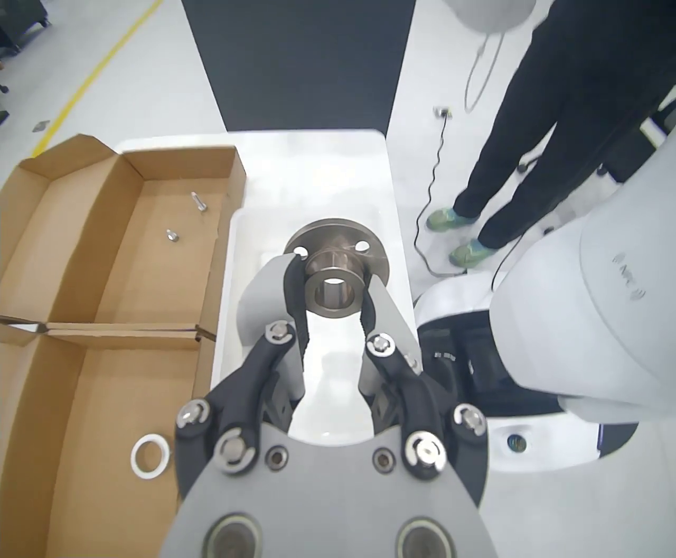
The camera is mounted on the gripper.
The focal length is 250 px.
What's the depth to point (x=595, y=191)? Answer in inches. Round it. Roughly 56 inches.
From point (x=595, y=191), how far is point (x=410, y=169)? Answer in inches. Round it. 45 inches
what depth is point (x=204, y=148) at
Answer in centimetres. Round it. About 43 centimetres.
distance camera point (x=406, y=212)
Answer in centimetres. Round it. 138 centimetres or so.
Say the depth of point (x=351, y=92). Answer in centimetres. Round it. Its depth is about 100 centimetres.
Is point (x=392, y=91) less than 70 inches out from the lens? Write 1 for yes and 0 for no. 1
